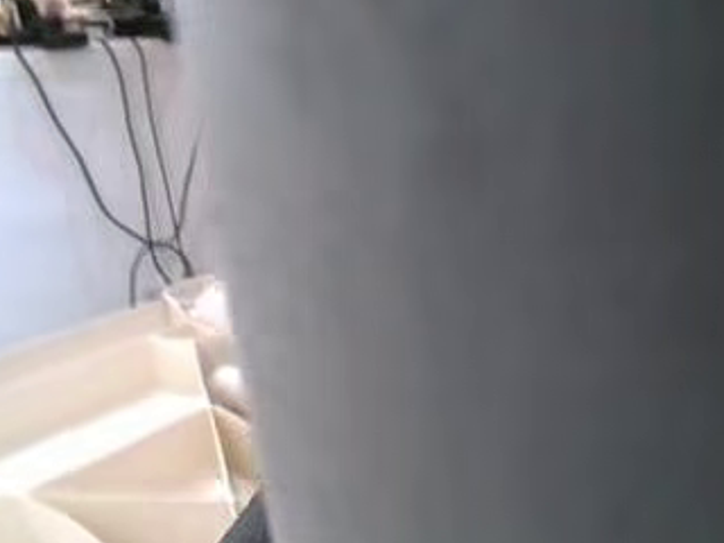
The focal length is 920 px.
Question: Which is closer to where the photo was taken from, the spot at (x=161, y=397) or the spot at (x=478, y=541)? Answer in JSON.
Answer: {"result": "spot at (x=478, y=541)"}

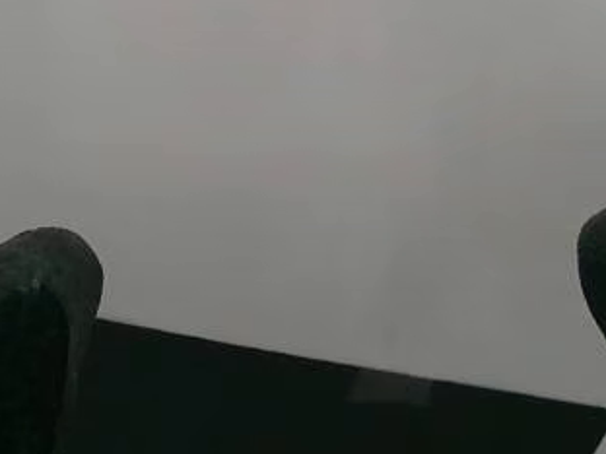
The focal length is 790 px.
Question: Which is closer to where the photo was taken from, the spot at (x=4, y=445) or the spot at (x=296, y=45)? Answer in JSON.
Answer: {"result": "spot at (x=4, y=445)"}

